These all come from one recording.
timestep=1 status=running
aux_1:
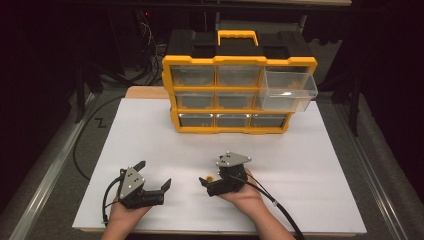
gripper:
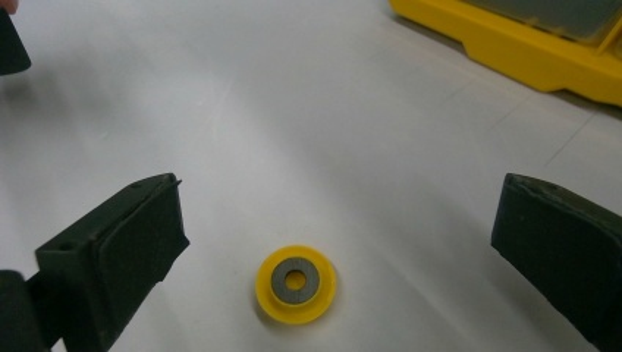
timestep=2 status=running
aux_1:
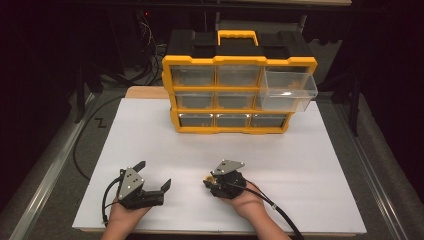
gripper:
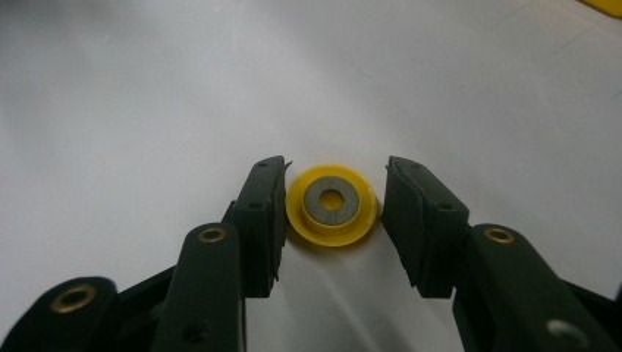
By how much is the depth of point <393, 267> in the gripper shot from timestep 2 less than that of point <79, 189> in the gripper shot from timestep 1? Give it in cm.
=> 5.7
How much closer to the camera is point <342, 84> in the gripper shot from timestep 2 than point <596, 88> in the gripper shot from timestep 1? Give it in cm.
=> 2.6
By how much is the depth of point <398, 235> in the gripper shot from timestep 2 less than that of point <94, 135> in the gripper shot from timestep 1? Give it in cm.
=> 9.2
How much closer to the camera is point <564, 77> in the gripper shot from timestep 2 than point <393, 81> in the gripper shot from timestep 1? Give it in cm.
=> 5.8
